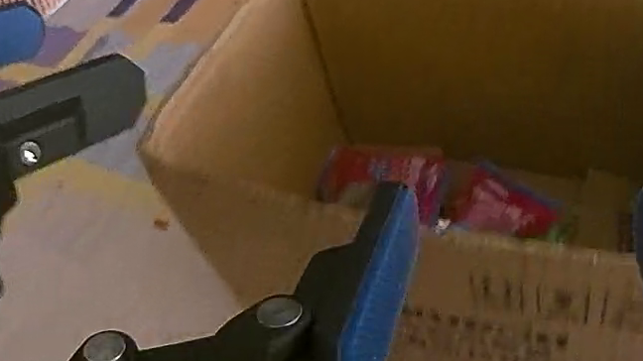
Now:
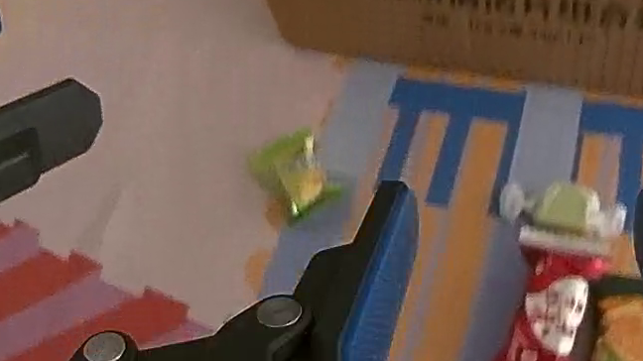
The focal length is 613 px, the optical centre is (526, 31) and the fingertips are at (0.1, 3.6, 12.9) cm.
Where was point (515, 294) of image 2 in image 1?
out of view
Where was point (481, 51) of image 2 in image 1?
[436, 360]
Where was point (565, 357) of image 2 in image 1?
out of view
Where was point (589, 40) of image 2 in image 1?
out of view
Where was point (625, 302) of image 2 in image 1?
out of view
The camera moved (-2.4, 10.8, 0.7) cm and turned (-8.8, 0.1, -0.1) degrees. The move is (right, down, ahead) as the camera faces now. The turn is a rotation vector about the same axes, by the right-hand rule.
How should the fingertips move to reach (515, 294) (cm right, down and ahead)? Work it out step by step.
Match in image 1: out of view, so can't triangulate
Estimated depth ≈ 21.2 cm
Right of the camera ≈ -0.4 cm
Down from the camera ≈ 9.7 cm
Offset = (right, down, depth) − fingertips = (-0.4, 9.7, 21.2) − (0.1, 3.6, 12.9) = (-0.5, 6.1, 8.3) cm
If I closed now, would that point be between the fingertips? no
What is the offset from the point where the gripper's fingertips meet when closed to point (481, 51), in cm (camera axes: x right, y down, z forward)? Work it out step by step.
Match in image 1: (436, 360)
Lens distortion: too large to triangulate
Estimated depth ≈ 27.0 cm
Right of the camera = (x − centre x) × depth ÷ focal length = (481 − 526) × 27.0 ÷ 613 = -2.0 cm
Down from the camera = (y − centre y) × depth ÷ focal length = (51 − 31) × 27.0 ÷ 613 = 0.9 cm
Offset = (right, down, depth) − fingertips = (-2.0, 0.9, 27.0) − (0.1, 3.6, 12.9) = (-2.1, -2.7, 14.1) cm
If I closed now, would that point be between the fingertips? no
